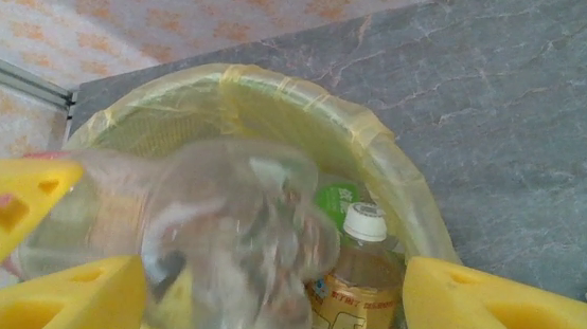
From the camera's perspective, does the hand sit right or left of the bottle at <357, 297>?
Left.
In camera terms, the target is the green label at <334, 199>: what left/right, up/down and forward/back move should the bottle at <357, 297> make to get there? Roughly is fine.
Left: 1 centimeter, then up: 5 centimeters, then forward: 5 centimeters.
